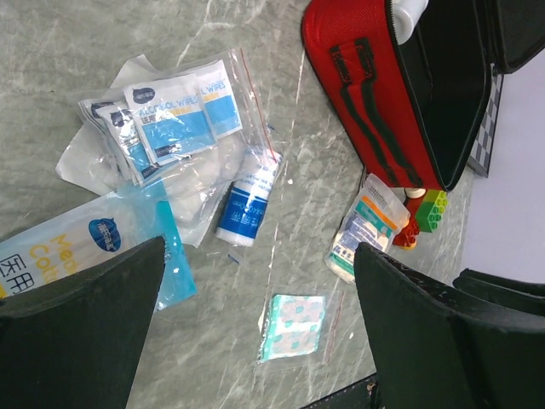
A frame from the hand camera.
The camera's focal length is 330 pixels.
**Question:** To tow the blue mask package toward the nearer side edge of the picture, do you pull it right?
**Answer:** no

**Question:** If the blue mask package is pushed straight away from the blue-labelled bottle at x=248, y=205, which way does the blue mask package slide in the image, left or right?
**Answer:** left

